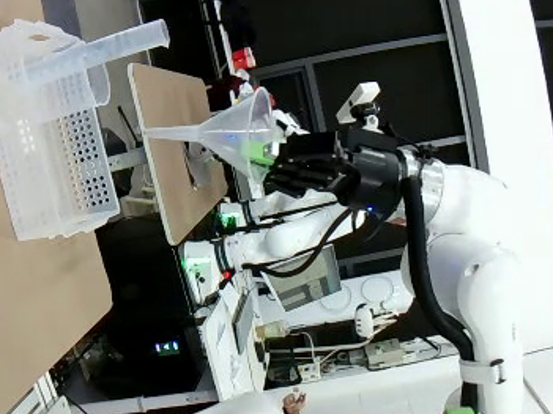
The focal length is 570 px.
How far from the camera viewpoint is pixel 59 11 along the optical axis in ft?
9.963

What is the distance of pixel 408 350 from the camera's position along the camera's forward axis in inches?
183.85

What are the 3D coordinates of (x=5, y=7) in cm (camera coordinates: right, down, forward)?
(-39.8, -30.5, 74.6)

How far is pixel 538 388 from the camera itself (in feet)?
12.756

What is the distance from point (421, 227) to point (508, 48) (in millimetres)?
4227

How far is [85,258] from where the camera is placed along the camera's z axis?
34.40 inches

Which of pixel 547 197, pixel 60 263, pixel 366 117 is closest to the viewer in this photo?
pixel 366 117

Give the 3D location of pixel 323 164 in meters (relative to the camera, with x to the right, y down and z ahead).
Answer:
(0.051, -0.046, 0.612)

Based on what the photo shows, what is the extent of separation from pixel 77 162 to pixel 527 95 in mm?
4276

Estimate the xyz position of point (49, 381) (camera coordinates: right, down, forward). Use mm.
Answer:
(-394, 294, 897)

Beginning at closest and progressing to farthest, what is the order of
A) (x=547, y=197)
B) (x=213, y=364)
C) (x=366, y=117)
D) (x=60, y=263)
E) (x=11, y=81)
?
1. (x=11, y=81)
2. (x=366, y=117)
3. (x=60, y=263)
4. (x=213, y=364)
5. (x=547, y=197)

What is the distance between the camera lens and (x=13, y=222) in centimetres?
67.7

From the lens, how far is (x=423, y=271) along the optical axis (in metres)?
0.657

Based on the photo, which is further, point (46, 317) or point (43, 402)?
point (43, 402)

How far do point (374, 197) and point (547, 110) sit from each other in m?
4.317

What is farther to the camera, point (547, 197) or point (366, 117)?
point (547, 197)

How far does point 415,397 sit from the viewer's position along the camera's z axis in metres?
4.178

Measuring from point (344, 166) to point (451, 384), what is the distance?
4.115 m

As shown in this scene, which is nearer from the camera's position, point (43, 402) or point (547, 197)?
point (43, 402)

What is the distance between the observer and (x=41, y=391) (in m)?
0.858

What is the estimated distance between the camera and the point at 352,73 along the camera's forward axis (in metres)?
4.896

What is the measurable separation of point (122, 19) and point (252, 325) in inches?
113.44

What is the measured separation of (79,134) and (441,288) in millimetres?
578
